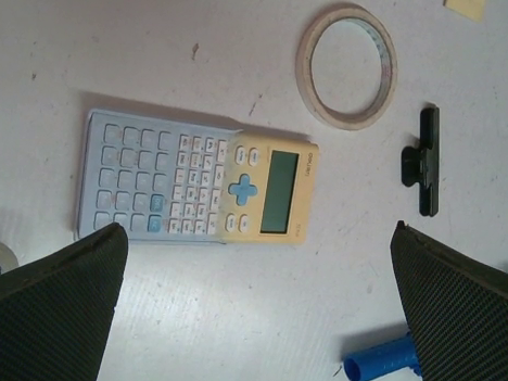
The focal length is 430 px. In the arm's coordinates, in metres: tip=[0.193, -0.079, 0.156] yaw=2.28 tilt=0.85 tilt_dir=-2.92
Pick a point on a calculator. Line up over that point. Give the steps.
Calculator: pixel (177, 181)
Going straight down, the gripper lands at: (157, 182)
Offset right in the image ≈ 0.013 m
Offset up in the image ≈ 0.000 m
Image right, in the arm's axes = (cos(yaw), sin(yaw)) = (cos(2.28), sin(2.28)) = (-0.651, 0.759)
Image up, in the arm's axes = (-sin(yaw), cos(yaw)) = (-0.759, -0.651)
Move = offset right × image right + offset up × image up = 0.013 × (-0.651, 0.759) + 0.000 × (-0.759, -0.651) = (-0.008, 0.010) m
New position = tip + move = (0.193, -0.079) + (-0.008, 0.010) = (0.185, -0.069) m
Length of the move = √((-0.008)² + 0.010²) = 0.013 m
Lined up before moving (within 0.02 m)? 0.013 < 0.02, so yes
